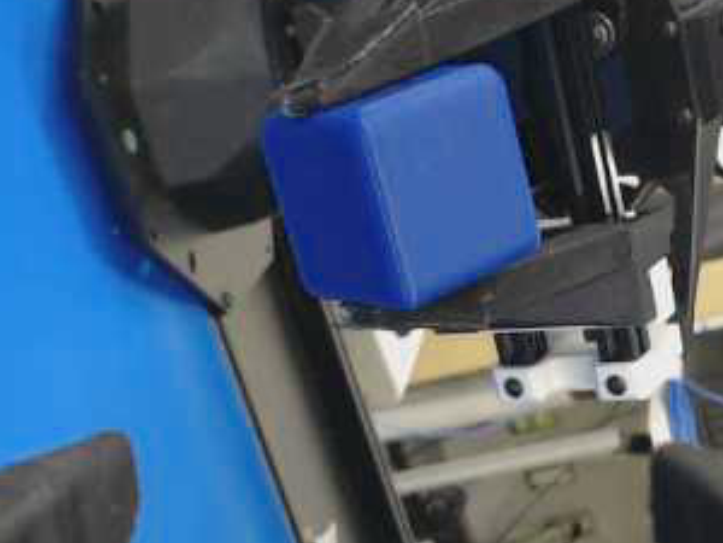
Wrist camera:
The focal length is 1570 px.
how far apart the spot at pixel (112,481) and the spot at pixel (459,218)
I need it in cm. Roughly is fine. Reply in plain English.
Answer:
Estimated: 17 centimeters.
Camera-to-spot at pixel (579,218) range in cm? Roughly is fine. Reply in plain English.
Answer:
The depth is 39 centimeters.
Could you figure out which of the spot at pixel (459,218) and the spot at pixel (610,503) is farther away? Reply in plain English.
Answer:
My answer is the spot at pixel (610,503).
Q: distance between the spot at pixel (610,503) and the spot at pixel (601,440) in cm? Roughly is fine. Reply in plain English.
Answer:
About 68 centimeters, straight-line.
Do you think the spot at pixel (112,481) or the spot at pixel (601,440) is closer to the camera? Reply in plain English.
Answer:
The spot at pixel (112,481) sits closer.
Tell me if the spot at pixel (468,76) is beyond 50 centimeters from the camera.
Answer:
No
